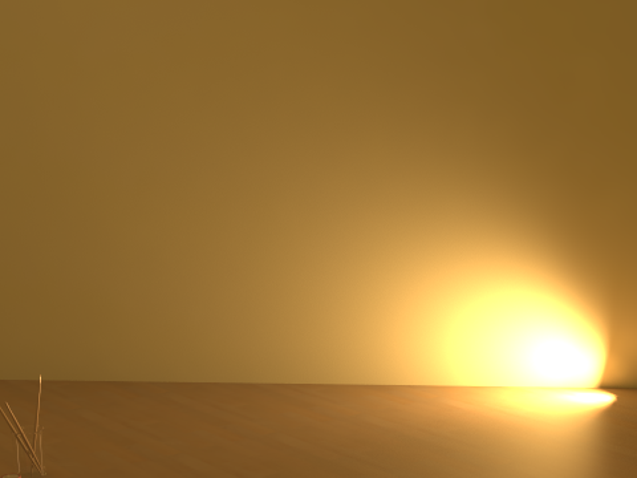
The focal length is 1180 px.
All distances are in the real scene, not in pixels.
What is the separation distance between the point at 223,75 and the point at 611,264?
173cm

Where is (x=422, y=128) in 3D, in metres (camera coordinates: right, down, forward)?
(0.42, -0.44, 4.72)

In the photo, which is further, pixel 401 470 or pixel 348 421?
pixel 348 421

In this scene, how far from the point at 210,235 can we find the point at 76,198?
597 millimetres

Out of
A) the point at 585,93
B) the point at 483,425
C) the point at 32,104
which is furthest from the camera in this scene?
the point at 32,104

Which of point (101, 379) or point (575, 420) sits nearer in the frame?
point (575, 420)

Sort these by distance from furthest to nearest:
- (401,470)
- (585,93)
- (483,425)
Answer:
(585,93) → (483,425) → (401,470)

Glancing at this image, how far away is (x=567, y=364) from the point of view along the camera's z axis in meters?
4.74

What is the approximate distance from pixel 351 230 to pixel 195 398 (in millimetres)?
930

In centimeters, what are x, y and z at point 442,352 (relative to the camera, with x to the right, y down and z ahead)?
(51, 47, 481)

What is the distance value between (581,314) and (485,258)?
45cm

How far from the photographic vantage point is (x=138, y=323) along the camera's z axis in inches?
197

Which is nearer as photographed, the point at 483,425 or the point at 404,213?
the point at 483,425

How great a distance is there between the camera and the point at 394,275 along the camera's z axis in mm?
4812

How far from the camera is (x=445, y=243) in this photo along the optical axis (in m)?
4.76

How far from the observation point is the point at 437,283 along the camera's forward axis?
15.7 ft

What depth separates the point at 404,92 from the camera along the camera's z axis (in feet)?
15.5

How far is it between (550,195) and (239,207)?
126cm

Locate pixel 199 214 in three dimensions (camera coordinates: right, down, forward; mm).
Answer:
(-494, -100, 4912)

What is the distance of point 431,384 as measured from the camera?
4838 millimetres

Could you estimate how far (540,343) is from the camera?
187 inches

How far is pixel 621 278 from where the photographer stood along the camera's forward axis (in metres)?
4.66

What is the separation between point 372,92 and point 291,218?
0.61m
